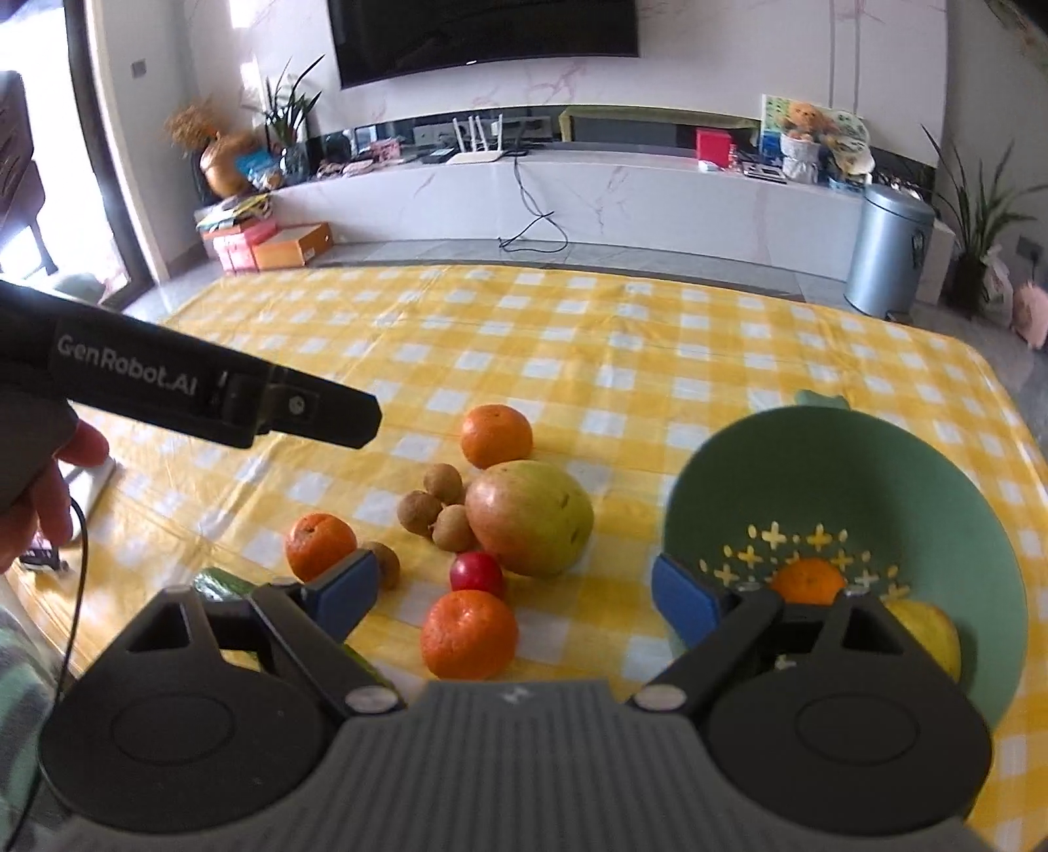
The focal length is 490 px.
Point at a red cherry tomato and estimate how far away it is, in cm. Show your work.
Position in the image: (477, 572)
Opposite edges: (450, 568), (504, 577)
Span in pixels = sqrt((504 - 450)^2 + (577 - 568)^2) = 55 px
Actual span ≈ 2.9 cm
Depth = focal length * actual span / span in pixels = 490 * 2.9 / 55 = 25.8 cm
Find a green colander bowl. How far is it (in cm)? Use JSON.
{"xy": [845, 485], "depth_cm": 24.2}
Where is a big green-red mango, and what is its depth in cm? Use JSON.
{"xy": [529, 518], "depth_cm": 23.7}
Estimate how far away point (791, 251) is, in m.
1.415
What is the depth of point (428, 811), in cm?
3.6
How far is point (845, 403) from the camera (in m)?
0.230
